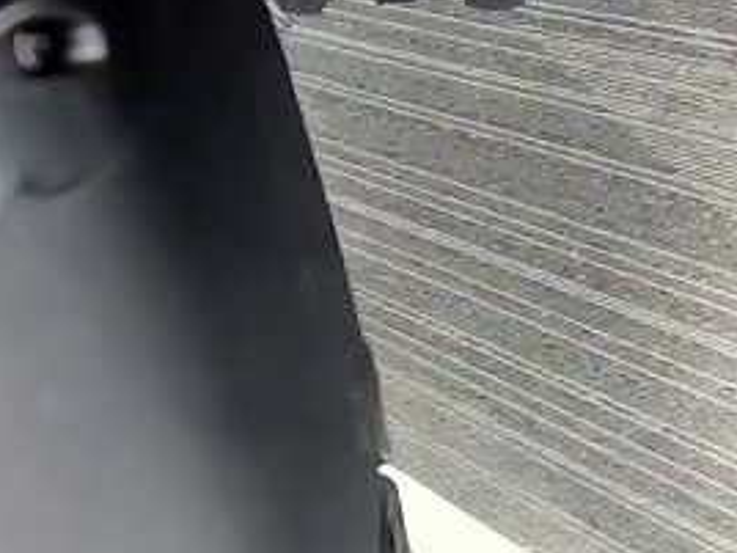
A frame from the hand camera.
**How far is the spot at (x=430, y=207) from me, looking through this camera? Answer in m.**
0.839 metres

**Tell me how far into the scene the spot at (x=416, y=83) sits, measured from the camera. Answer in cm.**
82.9 centimetres

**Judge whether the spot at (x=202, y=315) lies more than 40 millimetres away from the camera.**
yes

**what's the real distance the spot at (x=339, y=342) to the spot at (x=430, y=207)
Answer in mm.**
774 millimetres

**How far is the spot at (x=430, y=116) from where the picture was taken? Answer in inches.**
32.5 inches

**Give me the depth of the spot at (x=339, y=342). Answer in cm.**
7.2 centimetres

